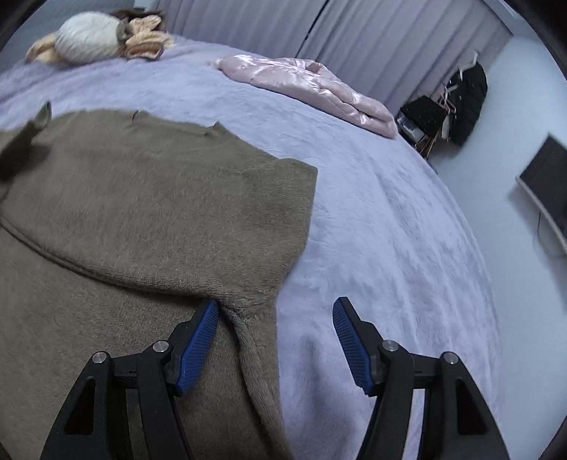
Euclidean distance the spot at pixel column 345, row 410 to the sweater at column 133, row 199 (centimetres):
21.7
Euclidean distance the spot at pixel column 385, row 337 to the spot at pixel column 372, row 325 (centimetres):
10.1
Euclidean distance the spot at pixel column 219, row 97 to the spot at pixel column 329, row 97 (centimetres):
31.8
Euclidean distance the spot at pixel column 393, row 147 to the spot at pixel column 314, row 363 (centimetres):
65.5
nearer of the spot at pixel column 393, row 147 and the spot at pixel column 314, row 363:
spot at pixel column 314, row 363
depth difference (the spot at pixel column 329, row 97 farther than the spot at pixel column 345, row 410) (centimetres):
41.7
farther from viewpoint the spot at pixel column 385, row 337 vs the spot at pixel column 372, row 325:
spot at pixel column 385, row 337
